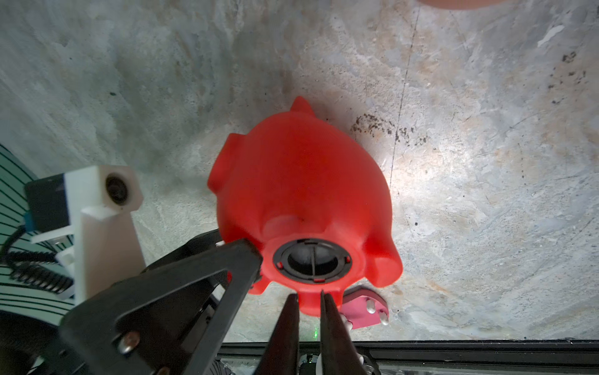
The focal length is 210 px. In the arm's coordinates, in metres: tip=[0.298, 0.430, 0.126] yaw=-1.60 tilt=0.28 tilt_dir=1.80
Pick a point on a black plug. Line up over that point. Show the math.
Black plug: at (313, 259)
Going straight down, the gripper lands at: (319, 255)
Error right in the picture ≈ -0.003 m
Error up in the picture ≈ -0.003 m
Picture right, in the arm's axes = (cos(yaw), sin(yaw)) = (cos(-1.60), sin(-1.60)) = (-0.029, -1.000)
Picture up, in the arm's axes = (-sin(yaw), cos(yaw)) = (1.000, -0.029)
Move = error right · picture right + error up · picture up = -0.003 · (-0.029, -1.000) + (-0.003) · (1.000, -0.029) = (-0.003, 0.003) m
Target = tip + move = (0.298, 0.430) + (-0.003, 0.003) = (0.295, 0.433) m
Length of the move = √((-0.003)² + 0.003²) = 0.004 m
Lined up already (within 0.02 m)? 0.004 < 0.02, so yes
